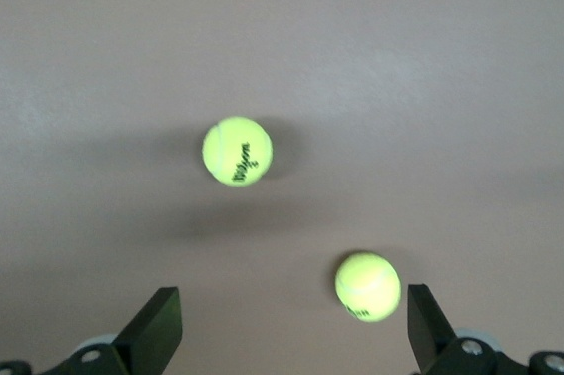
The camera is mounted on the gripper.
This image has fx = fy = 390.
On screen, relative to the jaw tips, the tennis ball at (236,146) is higher.
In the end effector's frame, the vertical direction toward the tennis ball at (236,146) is up.
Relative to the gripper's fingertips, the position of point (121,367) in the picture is lower.
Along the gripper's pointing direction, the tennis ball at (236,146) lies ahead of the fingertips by 20.7 centimeters.
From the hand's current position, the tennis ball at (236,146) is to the left.
